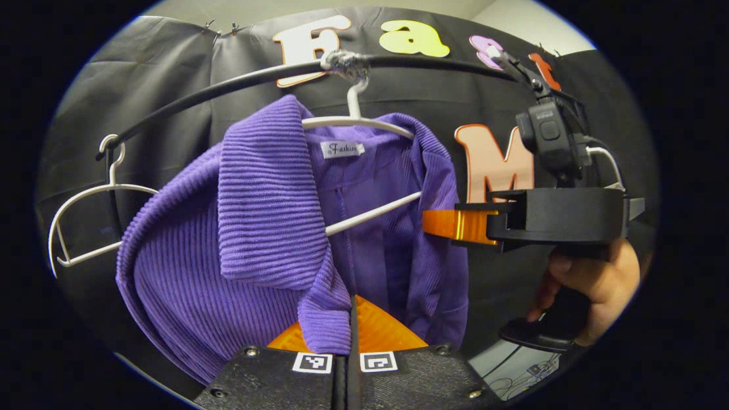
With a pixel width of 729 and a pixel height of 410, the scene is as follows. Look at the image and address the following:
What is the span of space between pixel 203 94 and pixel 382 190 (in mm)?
217

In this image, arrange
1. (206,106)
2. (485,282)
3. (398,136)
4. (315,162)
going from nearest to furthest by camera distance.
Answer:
(315,162), (398,136), (206,106), (485,282)

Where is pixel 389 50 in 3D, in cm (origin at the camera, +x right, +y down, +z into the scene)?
(8.6, -50.5, 45.1)

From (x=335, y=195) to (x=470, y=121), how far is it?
0.491 metres

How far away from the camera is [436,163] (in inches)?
7.45

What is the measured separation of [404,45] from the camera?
0.445m

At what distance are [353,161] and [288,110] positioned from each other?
76mm

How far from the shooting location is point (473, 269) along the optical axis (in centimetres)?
54.1

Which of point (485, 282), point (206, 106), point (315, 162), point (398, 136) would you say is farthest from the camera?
point (485, 282)

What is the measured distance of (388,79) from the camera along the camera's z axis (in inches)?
18.17

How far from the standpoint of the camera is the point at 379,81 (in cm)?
46.3

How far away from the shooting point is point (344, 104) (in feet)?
1.569

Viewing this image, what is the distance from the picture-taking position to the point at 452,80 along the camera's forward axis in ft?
1.487

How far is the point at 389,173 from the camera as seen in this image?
0.661 ft

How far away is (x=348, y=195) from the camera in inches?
6.77

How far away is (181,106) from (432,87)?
550 millimetres

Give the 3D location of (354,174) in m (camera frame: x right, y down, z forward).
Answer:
(-0.008, -0.029, 0.175)

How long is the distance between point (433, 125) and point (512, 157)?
0.829 feet

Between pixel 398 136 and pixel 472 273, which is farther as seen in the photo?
pixel 472 273

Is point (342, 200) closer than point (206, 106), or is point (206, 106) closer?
point (342, 200)

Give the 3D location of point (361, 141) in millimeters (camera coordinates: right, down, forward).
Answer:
(-2, -64, 180)

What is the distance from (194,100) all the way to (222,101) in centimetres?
46.7

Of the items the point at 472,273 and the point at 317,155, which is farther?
the point at 472,273
